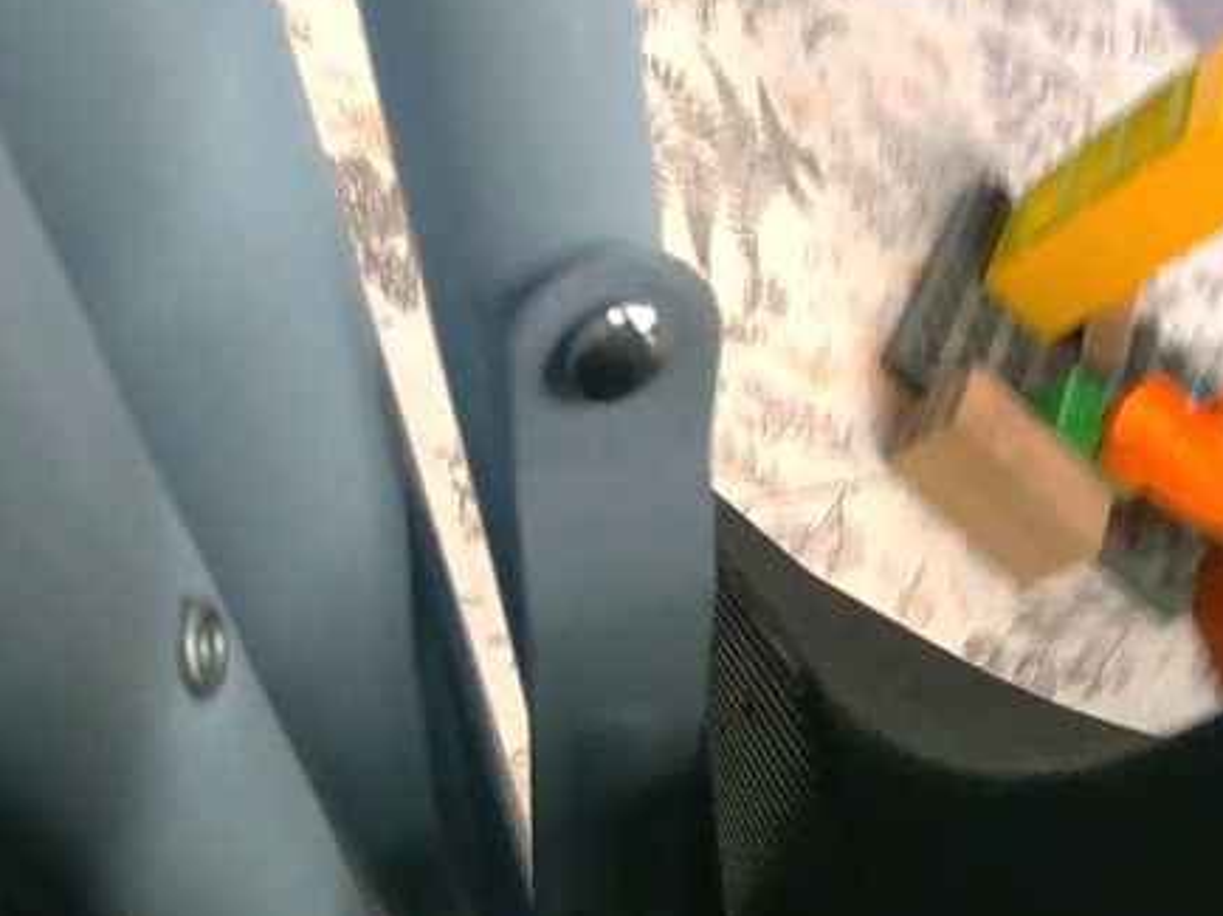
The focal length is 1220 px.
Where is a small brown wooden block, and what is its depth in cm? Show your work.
Location: (987, 463)
Edges: (922, 398), (1086, 562)
Apparent size = √((1086 − 922)² + (562 − 398)²) = 232 px
Actual size ≈ 6.6 cm
Distance from the camera = focal length × actual size ÷ apparent size = 1220 × 6.6 ÷ 232 = 34.7 cm
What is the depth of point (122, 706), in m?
0.062
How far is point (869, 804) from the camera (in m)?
0.065
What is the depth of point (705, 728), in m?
0.084
